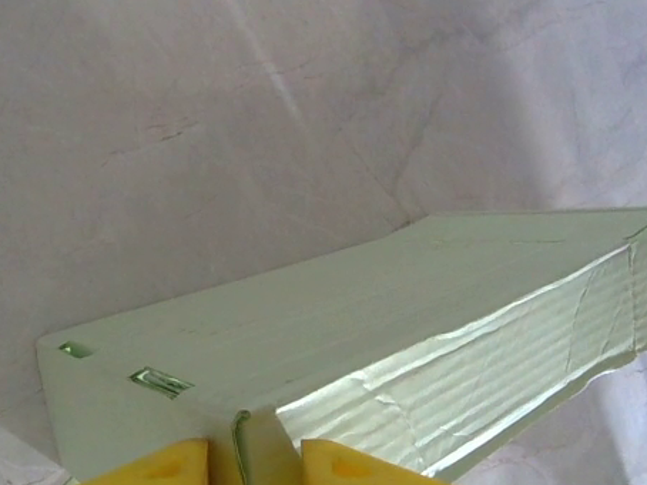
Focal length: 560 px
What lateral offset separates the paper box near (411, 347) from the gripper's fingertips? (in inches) 1.2 inches right.
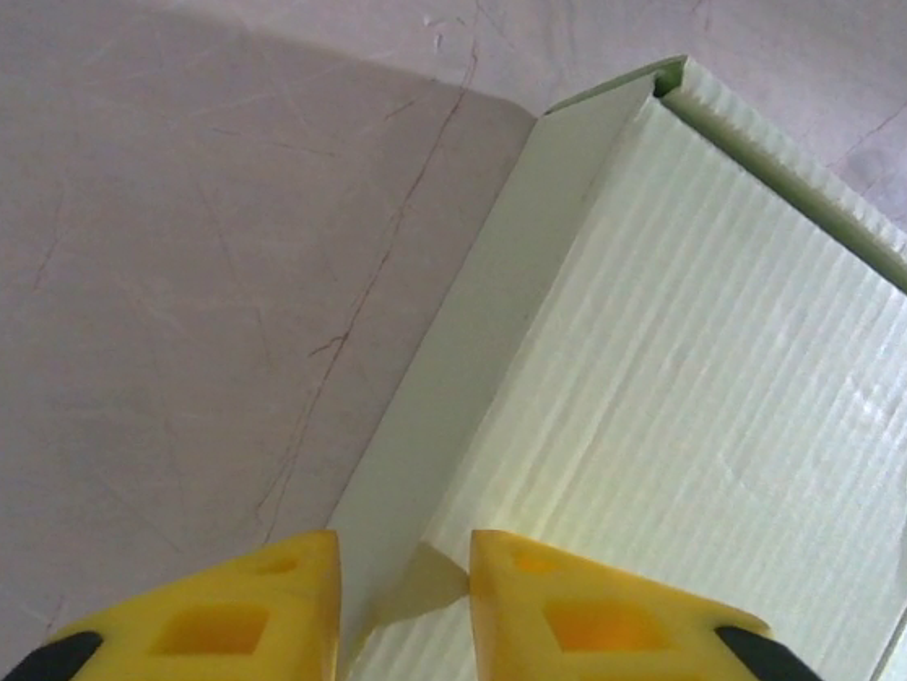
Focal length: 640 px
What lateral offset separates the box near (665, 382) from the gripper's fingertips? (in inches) 1.6 inches right.
